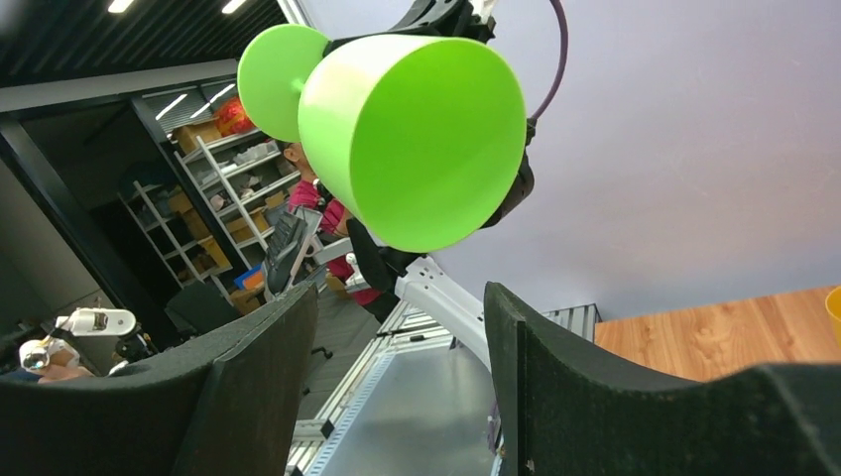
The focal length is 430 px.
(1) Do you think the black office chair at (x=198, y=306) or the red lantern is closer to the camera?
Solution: black office chair
